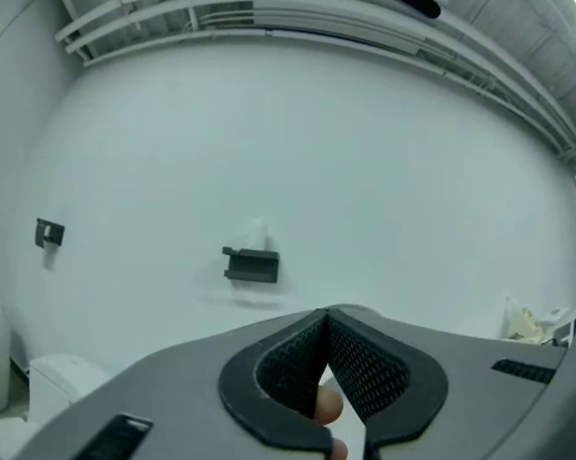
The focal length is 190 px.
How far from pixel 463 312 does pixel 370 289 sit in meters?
0.47

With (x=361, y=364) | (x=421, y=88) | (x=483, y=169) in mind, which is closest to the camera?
(x=361, y=364)

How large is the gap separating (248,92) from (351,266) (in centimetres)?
93.4

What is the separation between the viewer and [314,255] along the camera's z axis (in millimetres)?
622

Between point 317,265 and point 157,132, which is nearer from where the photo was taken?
point 317,265

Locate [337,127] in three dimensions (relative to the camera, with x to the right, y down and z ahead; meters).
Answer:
(0.214, -0.467, 0.754)

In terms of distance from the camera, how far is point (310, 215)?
2.149 feet

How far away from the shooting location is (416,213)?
0.66m

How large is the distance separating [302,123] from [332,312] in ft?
2.74

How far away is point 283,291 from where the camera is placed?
0.60 metres

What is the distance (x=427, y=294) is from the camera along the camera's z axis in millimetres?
577

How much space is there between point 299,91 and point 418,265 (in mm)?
983

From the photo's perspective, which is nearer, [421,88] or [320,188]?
[320,188]

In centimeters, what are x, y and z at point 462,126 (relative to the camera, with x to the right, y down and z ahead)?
(113.3, -69.3, 80.3)

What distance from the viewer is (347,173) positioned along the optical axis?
27.40 inches

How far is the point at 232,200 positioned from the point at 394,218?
62.0 cm

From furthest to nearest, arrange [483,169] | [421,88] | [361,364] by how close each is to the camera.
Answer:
[421,88] → [483,169] → [361,364]

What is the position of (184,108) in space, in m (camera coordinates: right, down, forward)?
(-0.528, -0.576, 0.781)

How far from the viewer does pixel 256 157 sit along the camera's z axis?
71.1cm

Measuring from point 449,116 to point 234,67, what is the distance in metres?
1.40

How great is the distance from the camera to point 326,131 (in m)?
0.75

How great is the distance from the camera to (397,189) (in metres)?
0.68

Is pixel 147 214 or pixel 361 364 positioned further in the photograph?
pixel 147 214
